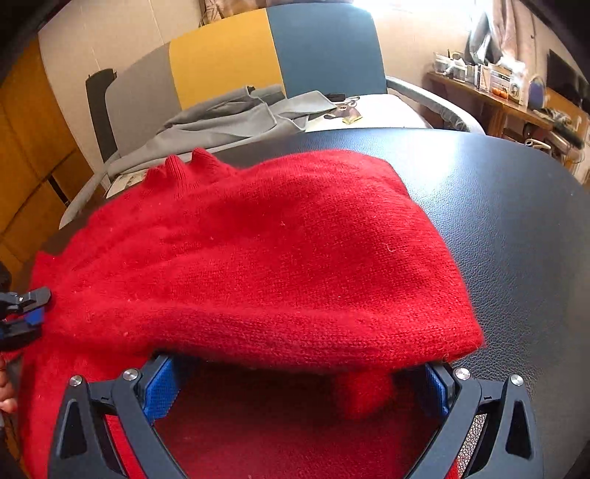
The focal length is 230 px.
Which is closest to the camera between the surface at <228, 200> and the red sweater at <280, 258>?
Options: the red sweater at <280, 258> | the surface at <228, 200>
the red sweater at <280, 258>
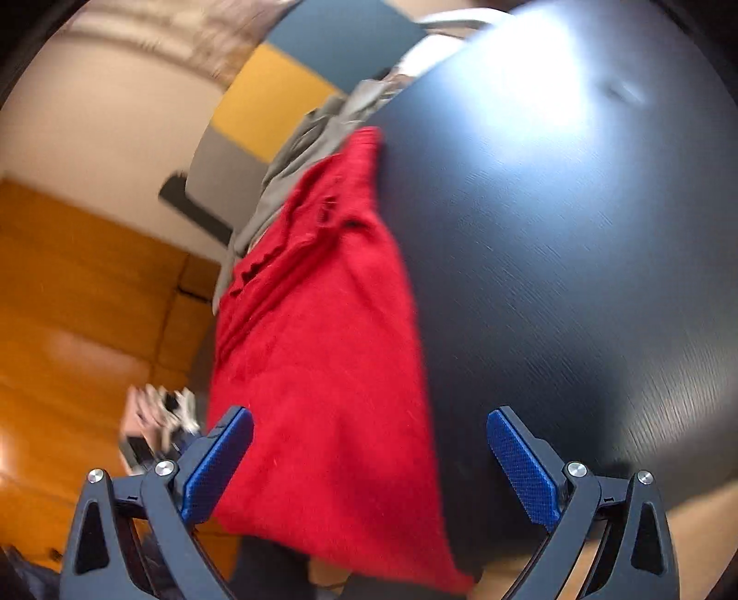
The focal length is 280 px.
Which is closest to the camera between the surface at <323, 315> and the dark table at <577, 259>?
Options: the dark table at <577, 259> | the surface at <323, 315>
the dark table at <577, 259>
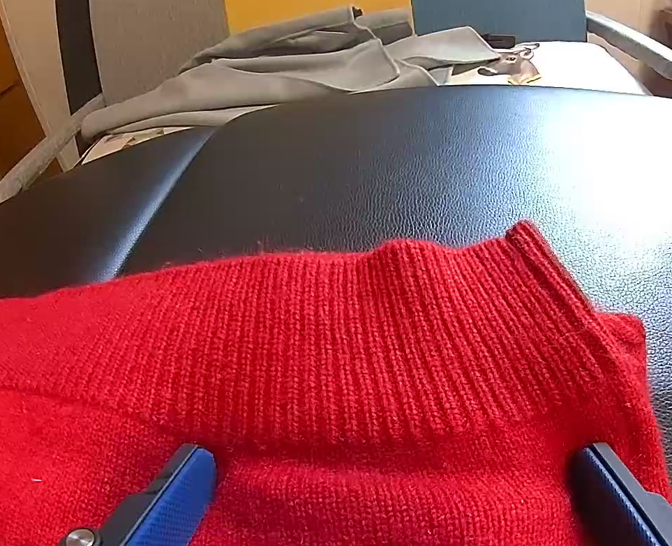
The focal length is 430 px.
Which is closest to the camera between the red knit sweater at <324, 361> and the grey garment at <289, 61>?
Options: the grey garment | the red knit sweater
the red knit sweater
